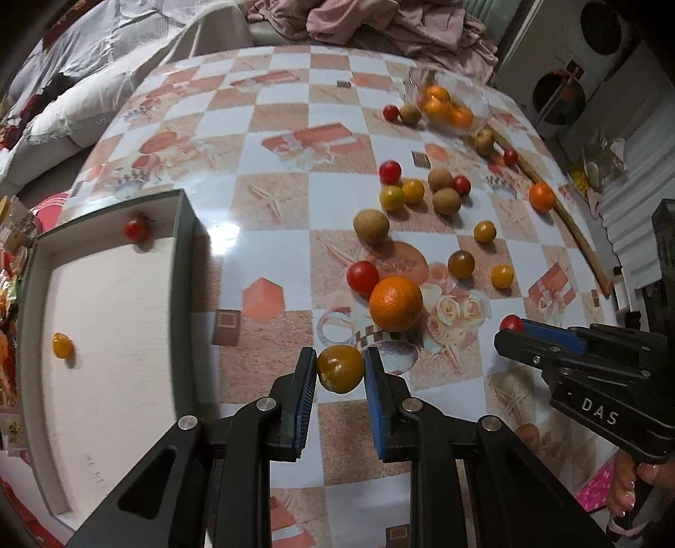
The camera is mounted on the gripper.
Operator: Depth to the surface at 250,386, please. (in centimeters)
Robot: 15.6 centimeters or so.
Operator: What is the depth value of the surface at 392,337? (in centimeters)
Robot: I'd estimate 18.1 centimeters.
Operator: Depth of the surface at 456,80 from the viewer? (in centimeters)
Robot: 26.8 centimeters or so.
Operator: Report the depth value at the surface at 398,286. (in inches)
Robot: About 6.3 inches.
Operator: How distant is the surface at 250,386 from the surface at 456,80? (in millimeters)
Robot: Just about 457 millimeters.
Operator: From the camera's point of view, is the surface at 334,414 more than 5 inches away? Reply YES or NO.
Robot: YES
